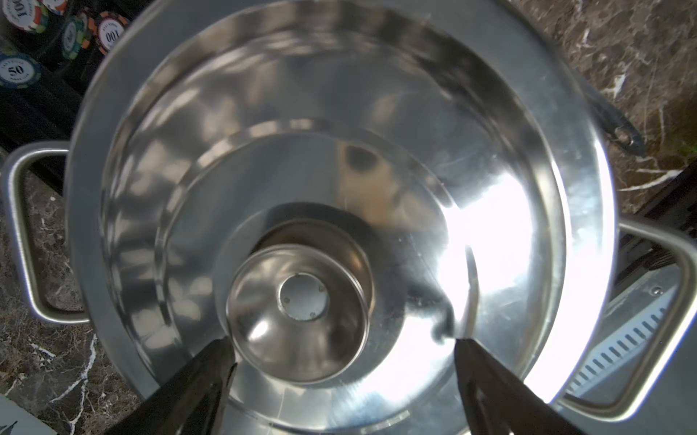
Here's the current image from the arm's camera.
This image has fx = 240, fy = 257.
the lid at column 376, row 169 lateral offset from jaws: 1.5 centimeters to the right
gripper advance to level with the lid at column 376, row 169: 3.9 centimeters
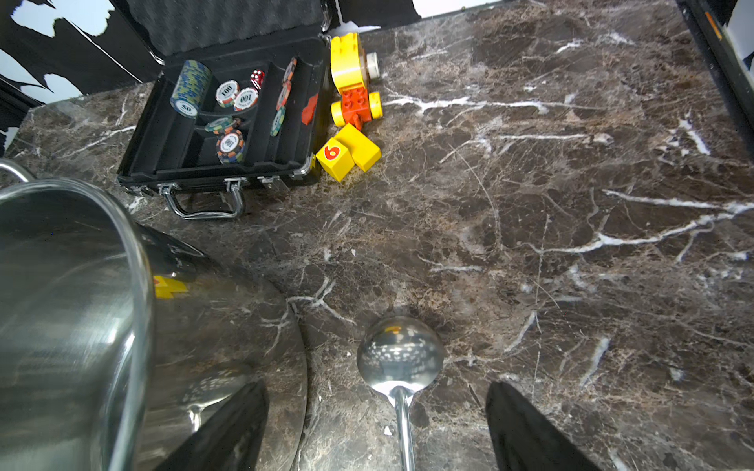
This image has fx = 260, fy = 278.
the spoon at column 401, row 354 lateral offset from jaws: 2.1 centimeters to the right
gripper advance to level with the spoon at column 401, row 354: 8.6 centimeters
